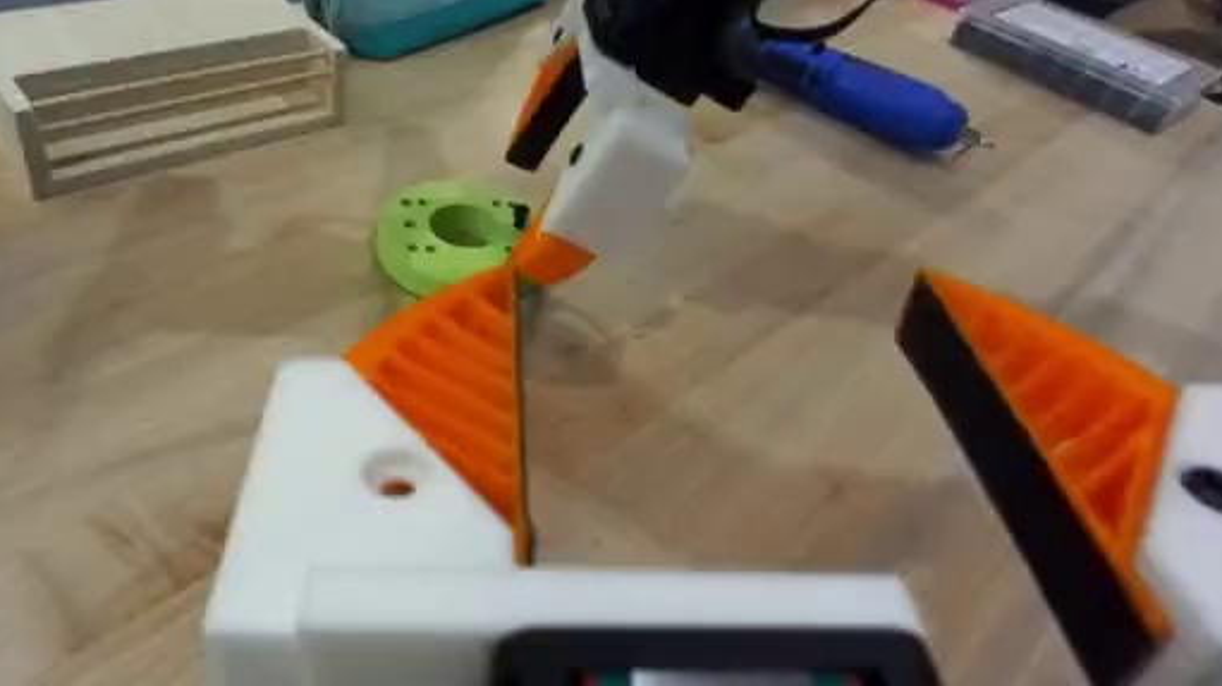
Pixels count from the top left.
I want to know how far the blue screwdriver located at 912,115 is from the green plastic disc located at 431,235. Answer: 37.5 cm
